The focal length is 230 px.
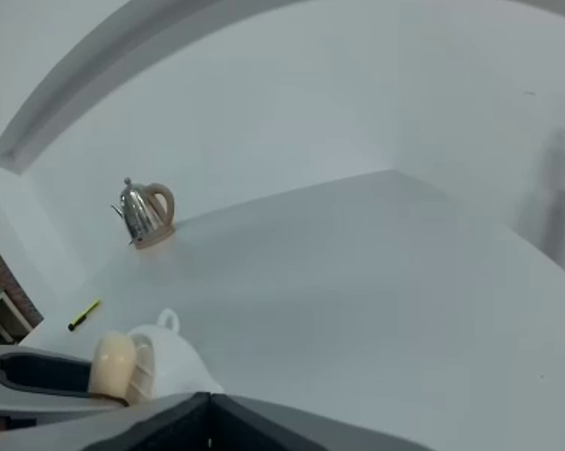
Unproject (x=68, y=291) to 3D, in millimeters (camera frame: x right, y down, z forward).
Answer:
(-1130, 303, 851)

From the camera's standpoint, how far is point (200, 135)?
2.393 ft

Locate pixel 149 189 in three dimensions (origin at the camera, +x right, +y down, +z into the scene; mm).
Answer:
(-409, -131, 659)

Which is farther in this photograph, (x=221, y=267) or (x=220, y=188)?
(x=220, y=188)

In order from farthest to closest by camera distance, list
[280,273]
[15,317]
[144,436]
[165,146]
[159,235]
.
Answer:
1. [15,317]
2. [165,146]
3. [159,235]
4. [280,273]
5. [144,436]

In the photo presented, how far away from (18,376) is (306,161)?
80.6 cm

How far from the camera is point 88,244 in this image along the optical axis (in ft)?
2.873

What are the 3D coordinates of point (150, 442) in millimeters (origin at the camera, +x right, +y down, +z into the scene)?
(-37, 67, 43)

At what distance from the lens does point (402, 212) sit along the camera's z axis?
437 mm

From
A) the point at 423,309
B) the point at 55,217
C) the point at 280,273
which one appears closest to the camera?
the point at 423,309

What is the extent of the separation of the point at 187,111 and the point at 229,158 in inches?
8.17

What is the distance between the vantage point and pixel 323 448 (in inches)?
1.97

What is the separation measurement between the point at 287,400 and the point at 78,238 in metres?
1.244

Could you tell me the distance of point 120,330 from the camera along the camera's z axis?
26.2 cm

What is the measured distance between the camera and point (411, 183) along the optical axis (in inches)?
23.20

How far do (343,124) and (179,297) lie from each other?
675 millimetres

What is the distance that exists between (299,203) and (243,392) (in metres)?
0.515

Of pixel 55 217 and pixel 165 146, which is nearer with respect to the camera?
pixel 165 146

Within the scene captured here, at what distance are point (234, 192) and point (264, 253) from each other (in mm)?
456

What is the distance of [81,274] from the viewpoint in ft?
3.106

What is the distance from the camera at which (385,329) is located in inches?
8.06

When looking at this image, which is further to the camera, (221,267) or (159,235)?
(159,235)

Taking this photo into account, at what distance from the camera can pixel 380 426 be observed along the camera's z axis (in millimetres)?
123
